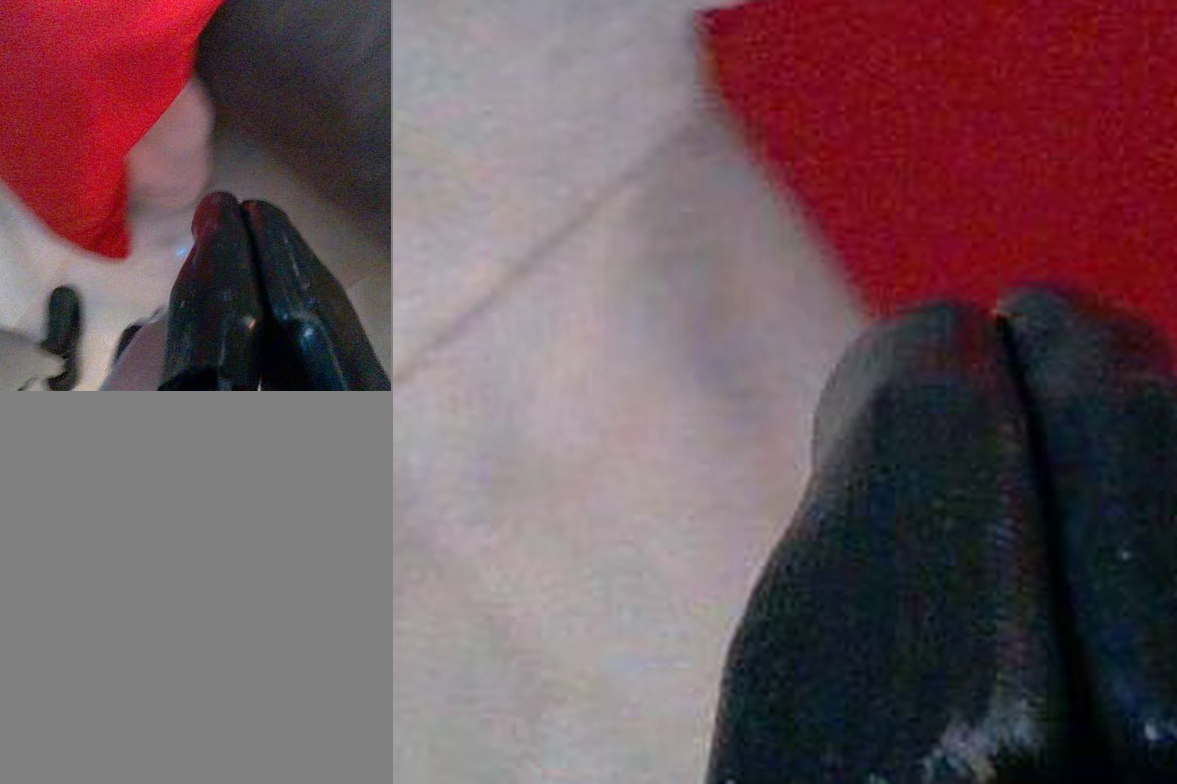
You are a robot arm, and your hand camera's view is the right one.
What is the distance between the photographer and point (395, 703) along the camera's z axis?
2.216 ft

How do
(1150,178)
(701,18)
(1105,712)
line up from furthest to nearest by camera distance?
(701,18) → (1150,178) → (1105,712)

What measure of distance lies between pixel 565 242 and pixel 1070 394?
24.36 inches

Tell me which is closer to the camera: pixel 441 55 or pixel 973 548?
pixel 973 548

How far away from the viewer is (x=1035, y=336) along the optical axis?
84 mm

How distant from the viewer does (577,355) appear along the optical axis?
2.210 ft

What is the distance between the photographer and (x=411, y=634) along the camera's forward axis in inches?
26.62

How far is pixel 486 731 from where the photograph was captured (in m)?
0.672

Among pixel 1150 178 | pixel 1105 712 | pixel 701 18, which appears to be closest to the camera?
pixel 1105 712

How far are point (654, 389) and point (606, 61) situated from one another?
175mm

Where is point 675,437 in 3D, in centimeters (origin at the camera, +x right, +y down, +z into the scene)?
(-5.4, 2.2, 66.9)

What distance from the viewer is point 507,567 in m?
0.674

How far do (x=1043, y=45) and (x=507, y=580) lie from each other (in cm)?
39.9

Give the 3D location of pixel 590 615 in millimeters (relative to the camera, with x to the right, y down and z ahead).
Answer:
(-96, 111, 670)

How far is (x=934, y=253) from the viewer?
1.797 feet

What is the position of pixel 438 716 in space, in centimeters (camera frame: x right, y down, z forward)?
(-17.0, 16.0, 67.4)

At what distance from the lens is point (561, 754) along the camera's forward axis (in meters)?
0.668

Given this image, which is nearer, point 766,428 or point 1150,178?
point 1150,178

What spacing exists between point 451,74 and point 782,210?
0.625ft

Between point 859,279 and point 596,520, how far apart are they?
0.185 meters

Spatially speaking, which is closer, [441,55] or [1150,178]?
[1150,178]

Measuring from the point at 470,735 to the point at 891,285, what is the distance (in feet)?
1.016

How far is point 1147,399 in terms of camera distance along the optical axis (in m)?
0.073
